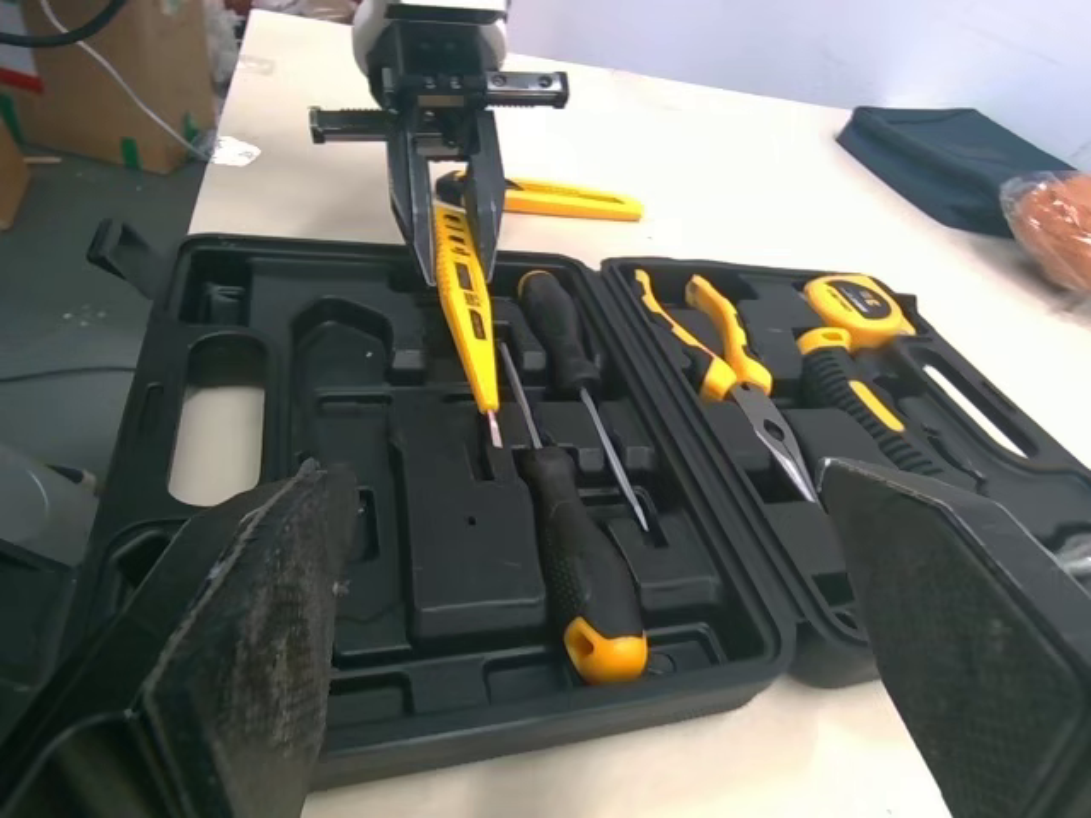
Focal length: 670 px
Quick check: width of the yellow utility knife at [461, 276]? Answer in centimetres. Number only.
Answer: 1.7
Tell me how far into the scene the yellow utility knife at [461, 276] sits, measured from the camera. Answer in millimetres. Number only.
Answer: 266
